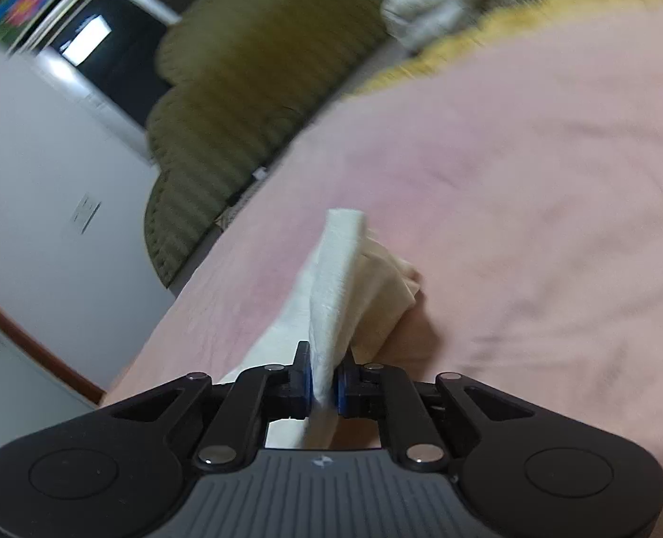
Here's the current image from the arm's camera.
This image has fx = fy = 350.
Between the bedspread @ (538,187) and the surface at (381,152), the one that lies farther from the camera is the surface at (381,152).
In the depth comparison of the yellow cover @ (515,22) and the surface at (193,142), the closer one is the yellow cover @ (515,22).
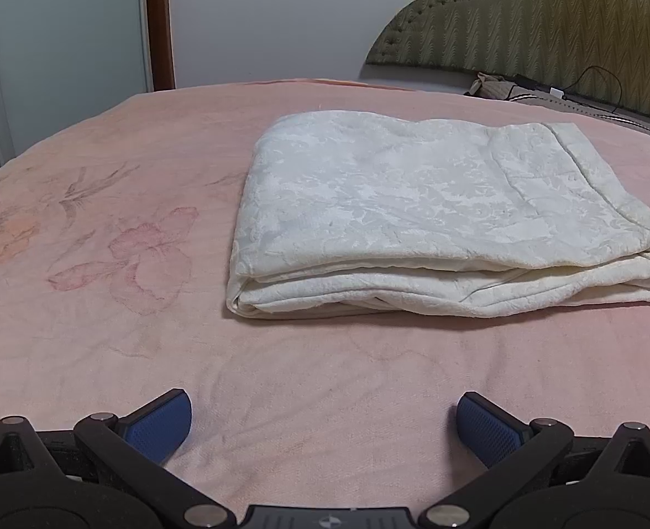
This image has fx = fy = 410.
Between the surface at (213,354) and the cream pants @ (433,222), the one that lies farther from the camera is the cream pants @ (433,222).
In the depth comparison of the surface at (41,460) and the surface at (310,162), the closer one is the surface at (41,460).
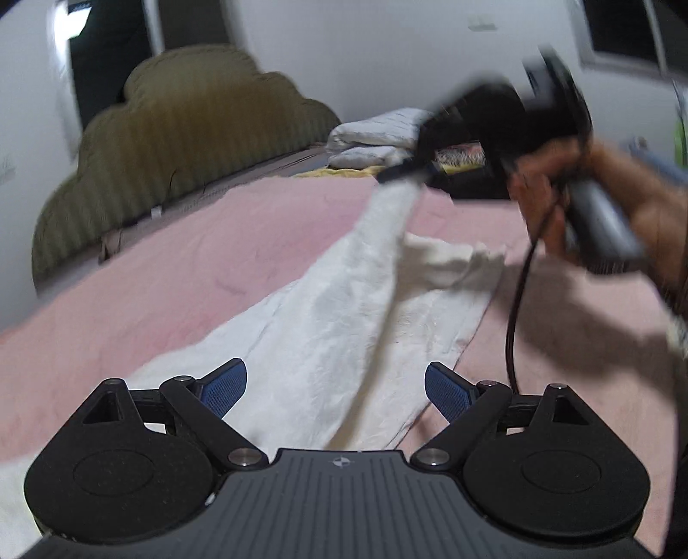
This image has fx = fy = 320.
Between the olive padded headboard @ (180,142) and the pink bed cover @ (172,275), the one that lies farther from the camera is the olive padded headboard.
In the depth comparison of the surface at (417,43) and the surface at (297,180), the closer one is the surface at (297,180).
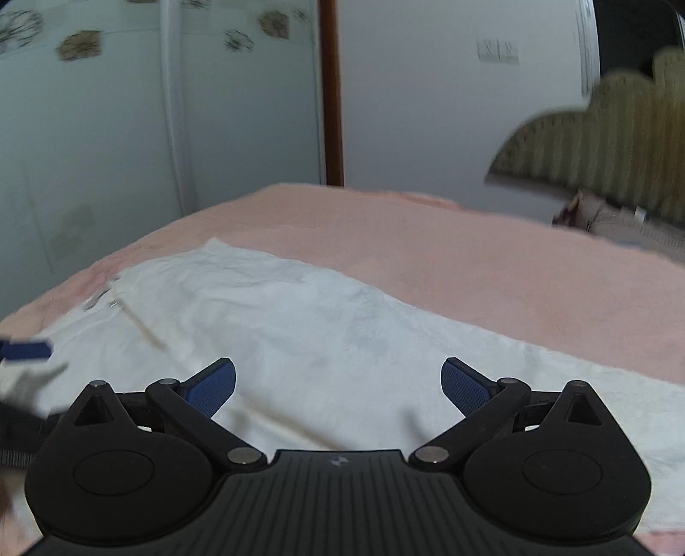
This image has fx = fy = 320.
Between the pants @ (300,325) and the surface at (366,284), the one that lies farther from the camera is the surface at (366,284).
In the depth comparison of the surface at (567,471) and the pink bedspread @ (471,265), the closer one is the surface at (567,471).
